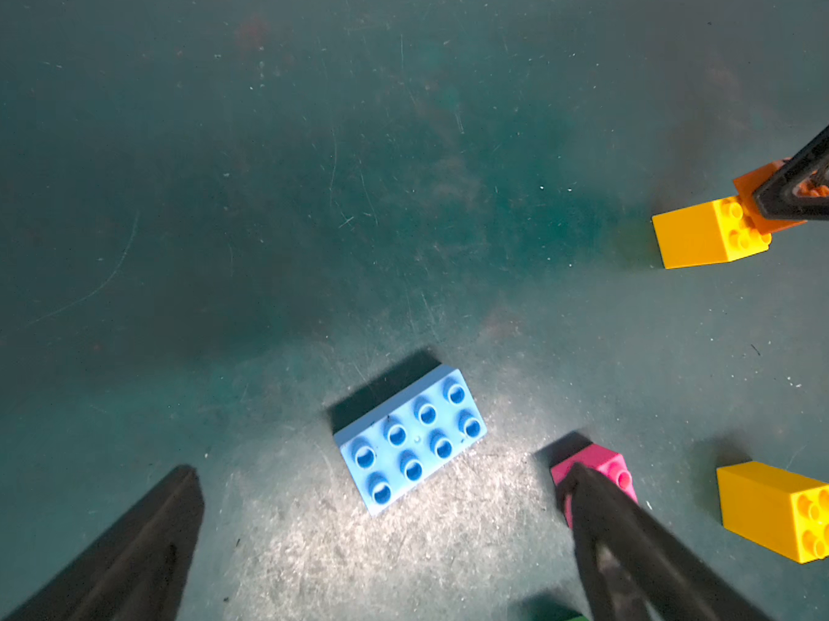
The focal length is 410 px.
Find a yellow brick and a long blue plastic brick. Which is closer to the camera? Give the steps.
Yellow brick: at (703, 234), depth ~ 22.3 cm
Long blue plastic brick: at (412, 434), depth ~ 18.0 cm
Compare the depths: 18.0 < 22.3
Closer to the camera: long blue plastic brick
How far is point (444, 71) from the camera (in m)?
0.225
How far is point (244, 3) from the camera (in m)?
0.201
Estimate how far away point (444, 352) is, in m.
0.207
